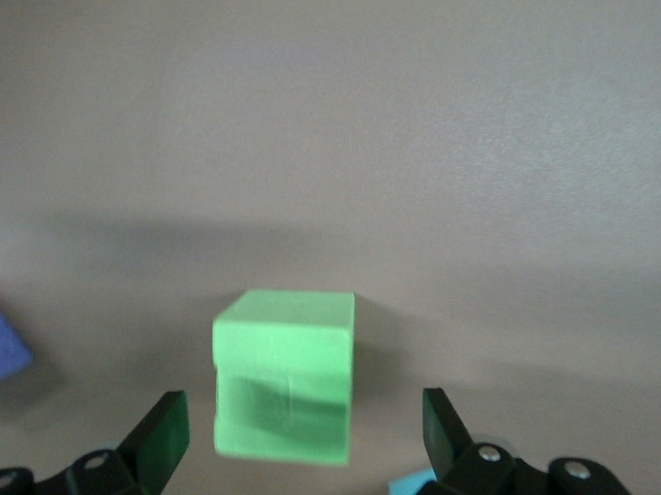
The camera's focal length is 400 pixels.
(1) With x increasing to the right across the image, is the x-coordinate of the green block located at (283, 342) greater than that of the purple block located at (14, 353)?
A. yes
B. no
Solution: A
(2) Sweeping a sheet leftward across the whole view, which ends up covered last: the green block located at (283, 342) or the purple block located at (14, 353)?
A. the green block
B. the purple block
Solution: B
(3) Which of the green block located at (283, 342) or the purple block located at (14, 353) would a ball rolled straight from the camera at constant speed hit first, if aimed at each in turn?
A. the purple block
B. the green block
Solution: B
